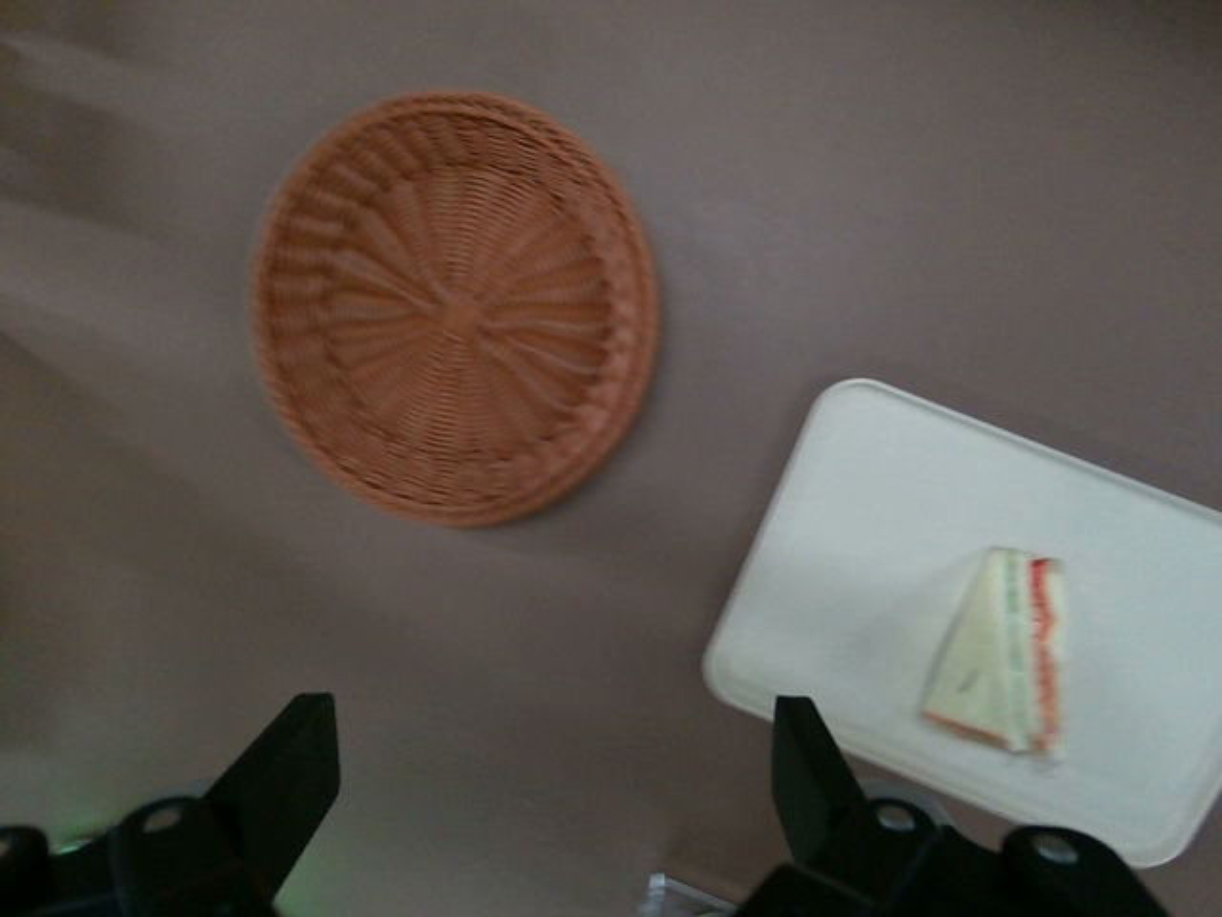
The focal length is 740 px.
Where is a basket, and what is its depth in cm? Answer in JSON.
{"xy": [455, 287], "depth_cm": 54.3}
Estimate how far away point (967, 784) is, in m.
0.563
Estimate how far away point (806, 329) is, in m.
0.531
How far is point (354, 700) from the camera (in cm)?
62.2
